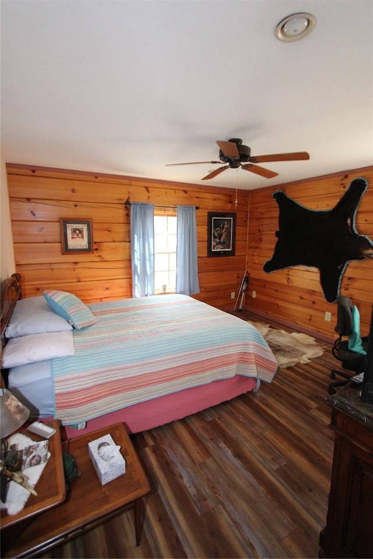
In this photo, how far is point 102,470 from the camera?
124 centimetres

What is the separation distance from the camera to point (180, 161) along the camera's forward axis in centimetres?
289

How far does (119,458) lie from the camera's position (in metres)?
1.31

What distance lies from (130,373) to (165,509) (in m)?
0.83

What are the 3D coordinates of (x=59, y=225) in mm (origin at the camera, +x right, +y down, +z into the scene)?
(-1717, -727, 3395)

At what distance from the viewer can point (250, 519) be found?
4.80 ft

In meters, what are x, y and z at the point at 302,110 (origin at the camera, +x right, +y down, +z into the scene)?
(0.78, -1.14, 1.70)

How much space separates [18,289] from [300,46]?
3220 millimetres

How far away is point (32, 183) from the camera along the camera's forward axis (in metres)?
3.18

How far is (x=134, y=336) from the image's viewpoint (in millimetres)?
2170

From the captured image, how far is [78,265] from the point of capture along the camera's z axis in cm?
360

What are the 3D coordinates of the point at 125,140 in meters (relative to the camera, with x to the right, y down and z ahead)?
(-0.55, -1.25, 2.27)

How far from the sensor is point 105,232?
3705 millimetres

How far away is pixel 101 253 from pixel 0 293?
1.69 m

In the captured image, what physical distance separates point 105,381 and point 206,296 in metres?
3.18

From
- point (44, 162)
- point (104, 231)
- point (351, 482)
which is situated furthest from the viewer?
point (104, 231)

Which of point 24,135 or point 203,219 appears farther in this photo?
point 203,219

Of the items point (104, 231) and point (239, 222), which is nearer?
point (104, 231)

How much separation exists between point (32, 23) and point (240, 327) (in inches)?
93.4

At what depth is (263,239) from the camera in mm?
4723

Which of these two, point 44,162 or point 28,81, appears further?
point 44,162

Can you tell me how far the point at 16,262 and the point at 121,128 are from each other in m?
2.29

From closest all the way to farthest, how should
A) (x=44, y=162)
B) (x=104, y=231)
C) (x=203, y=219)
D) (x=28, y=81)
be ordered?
(x=28, y=81)
(x=44, y=162)
(x=104, y=231)
(x=203, y=219)
